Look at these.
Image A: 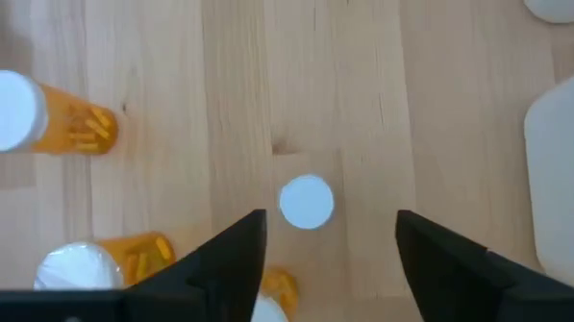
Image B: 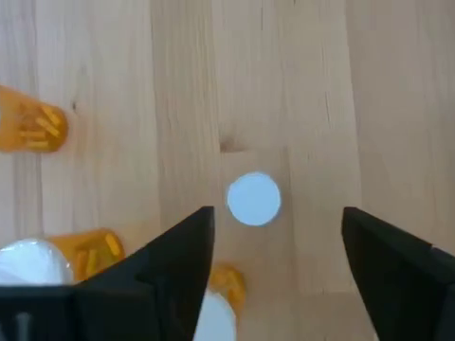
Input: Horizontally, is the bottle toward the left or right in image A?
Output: Left.
